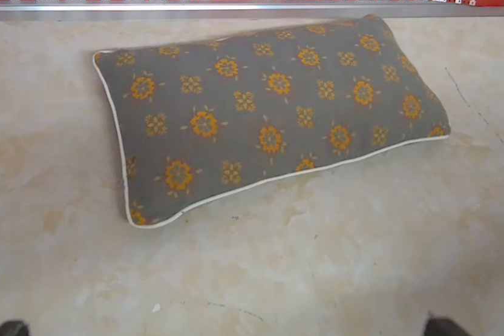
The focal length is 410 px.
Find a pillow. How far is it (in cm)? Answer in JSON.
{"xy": [240, 110], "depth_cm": 37.5}
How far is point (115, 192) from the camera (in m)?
0.369
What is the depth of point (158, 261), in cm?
34.1
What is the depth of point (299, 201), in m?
0.399
